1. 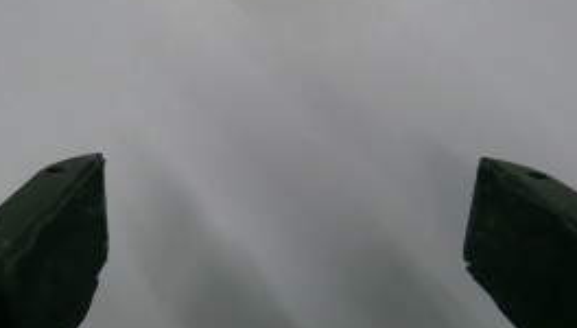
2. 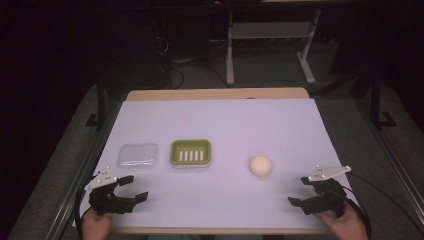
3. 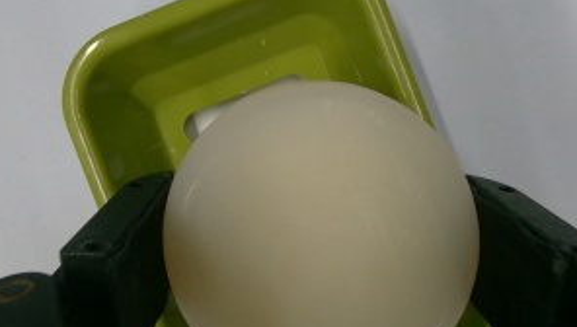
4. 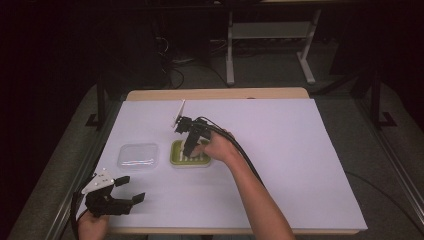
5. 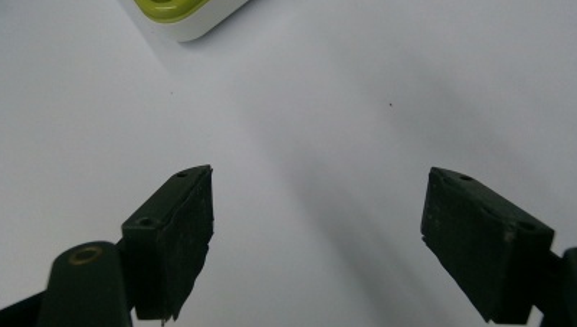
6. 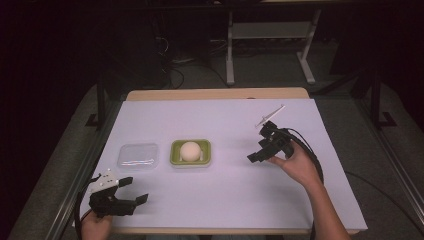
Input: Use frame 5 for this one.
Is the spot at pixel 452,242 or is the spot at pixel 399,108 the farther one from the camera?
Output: the spot at pixel 399,108
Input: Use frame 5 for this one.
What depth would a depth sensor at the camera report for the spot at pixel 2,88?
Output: 230 mm
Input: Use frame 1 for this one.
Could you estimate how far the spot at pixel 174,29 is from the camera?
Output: 147 mm
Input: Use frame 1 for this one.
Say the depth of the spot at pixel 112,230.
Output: 128 mm
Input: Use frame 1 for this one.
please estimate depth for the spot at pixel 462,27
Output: 150 mm
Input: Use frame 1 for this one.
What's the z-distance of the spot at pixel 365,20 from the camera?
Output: 149 mm
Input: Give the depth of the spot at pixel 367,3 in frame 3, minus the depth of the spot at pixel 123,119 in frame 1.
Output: -20 mm
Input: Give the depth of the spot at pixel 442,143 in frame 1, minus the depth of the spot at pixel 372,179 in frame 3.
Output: 58 mm
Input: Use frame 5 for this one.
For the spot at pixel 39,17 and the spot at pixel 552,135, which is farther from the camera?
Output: the spot at pixel 39,17
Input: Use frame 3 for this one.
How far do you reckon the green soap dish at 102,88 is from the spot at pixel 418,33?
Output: 105 mm
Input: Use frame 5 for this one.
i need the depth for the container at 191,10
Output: 178 mm
